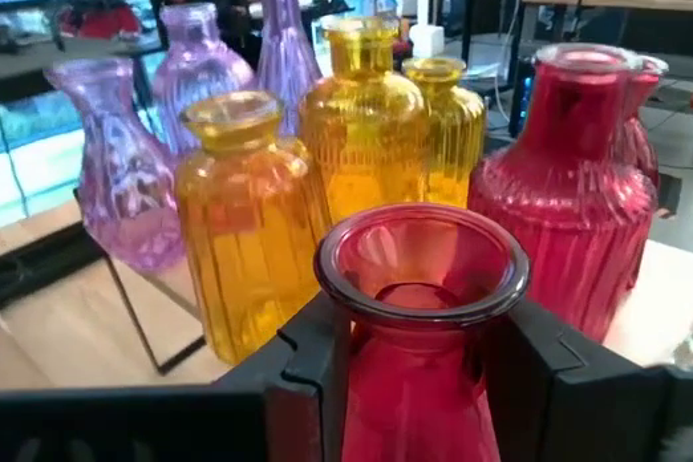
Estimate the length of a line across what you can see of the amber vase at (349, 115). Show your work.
Real span ≈ 5.7 cm
Opposite edges: (300, 128), (422, 98)
Apparent span = √((422 − 300)² + (128 − 98)²) = 126 px
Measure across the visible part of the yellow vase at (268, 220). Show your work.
Real span ≈ 5.3 cm
Opposite edges: (185, 238), (325, 208)
Apparent span = √((325 − 185)² + (238 − 208)²) = 143 px
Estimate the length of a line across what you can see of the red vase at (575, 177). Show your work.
Real span ≈ 4.8 cm
Opposite edges: (512, 147), (651, 214)
Apparent span = √((651 − 512)² + (214 − 147)²) = 154 px
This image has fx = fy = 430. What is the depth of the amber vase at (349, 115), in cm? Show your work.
Depth = focal length × real span / apparent span = 430 × 5.7 / 126 = 19.5 cm
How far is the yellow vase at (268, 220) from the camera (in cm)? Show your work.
Depth = focal length × real span / apparent span = 430 × 5.3 / 143 = 15.9 cm
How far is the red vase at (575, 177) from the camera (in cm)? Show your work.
Depth = focal length × real span / apparent span = 430 × 4.8 / 154 = 13.4 cm
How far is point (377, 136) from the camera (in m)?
0.185
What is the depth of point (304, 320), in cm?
8.1
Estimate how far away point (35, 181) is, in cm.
241.9
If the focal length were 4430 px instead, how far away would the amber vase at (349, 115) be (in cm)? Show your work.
Depth = focal length × real span / apparent span = 4430 × 5.7 / 126 = 200.4 cm
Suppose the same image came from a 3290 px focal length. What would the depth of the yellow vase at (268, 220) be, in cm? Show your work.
Depth = focal length × real span / apparent span = 3290 × 5.3 / 143 = 121.9 cm
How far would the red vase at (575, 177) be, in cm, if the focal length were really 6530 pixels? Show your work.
Depth = focal length × real span / apparent span = 6530 × 4.8 / 154 = 203.5 cm
